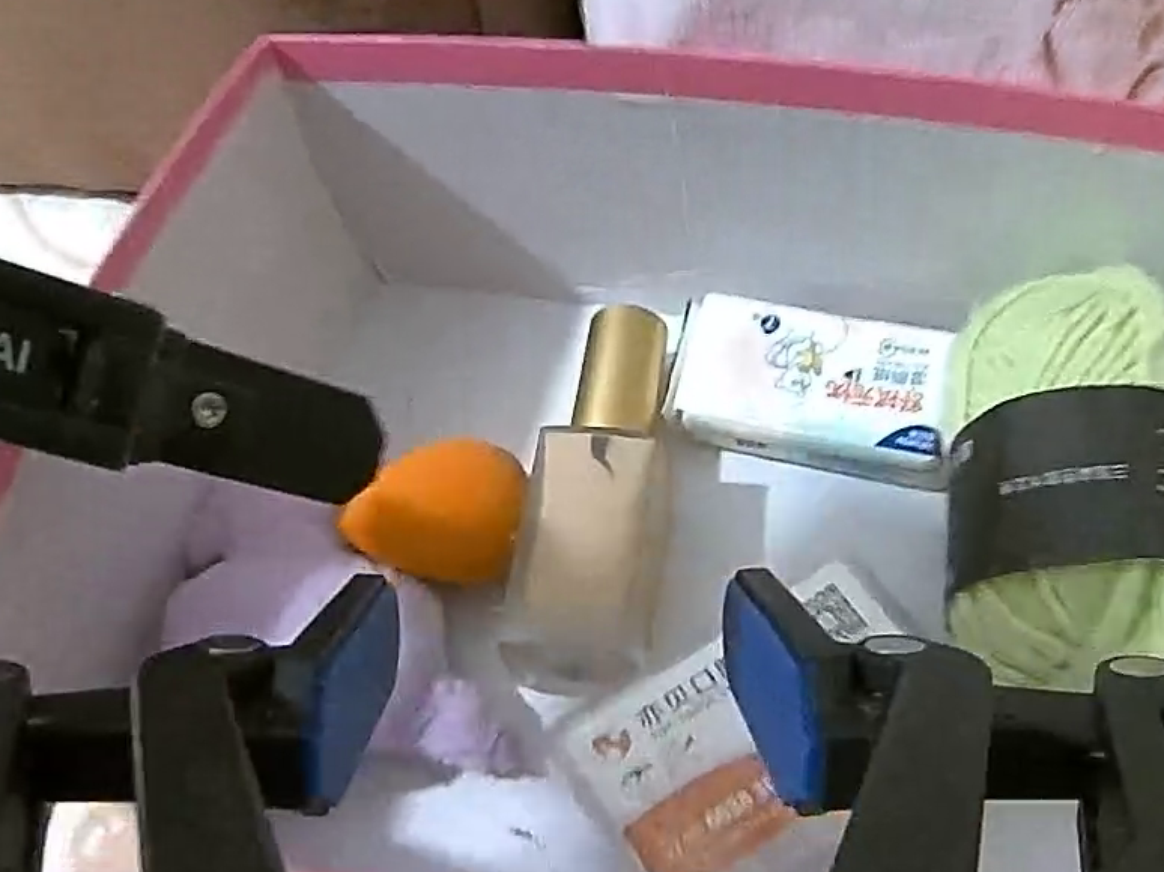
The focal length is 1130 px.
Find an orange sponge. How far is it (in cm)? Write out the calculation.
Location: (439, 490)
Endpoints: (413, 578), (455, 438)
Apparent span = √((455 - 413)² + (578 - 438)²) = 146 px
Real span ≈ 3.9 cm
Distance = focal length · real span / apparent span = 1130 · 3.9 / 146 = 30.2 cm
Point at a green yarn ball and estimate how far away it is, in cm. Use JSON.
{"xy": [1103, 490], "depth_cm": 21.9}
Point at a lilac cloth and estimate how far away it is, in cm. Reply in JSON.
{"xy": [268, 596], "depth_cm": 28.1}
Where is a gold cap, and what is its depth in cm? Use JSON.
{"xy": [621, 372], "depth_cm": 31.5}
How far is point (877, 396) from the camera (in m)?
0.299
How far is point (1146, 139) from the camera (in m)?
0.238
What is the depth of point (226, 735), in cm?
8.1
